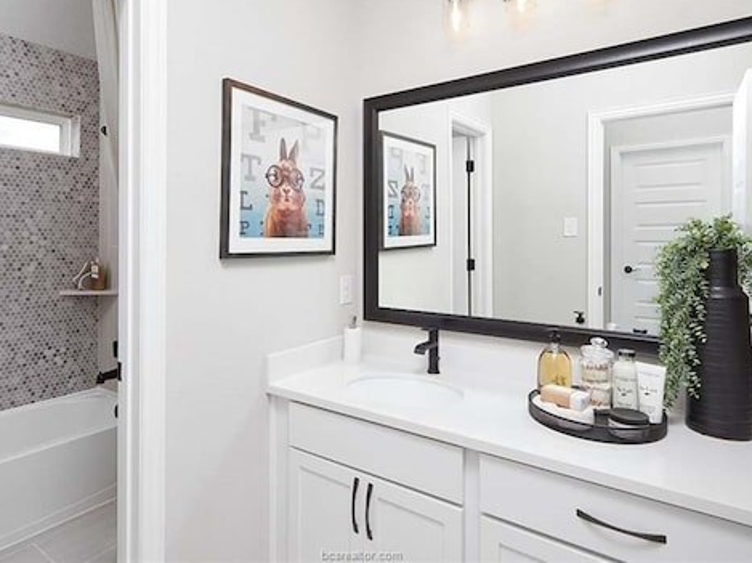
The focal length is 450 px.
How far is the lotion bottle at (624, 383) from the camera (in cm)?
124.6
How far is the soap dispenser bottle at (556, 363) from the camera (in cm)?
140.2
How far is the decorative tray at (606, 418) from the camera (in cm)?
114.7
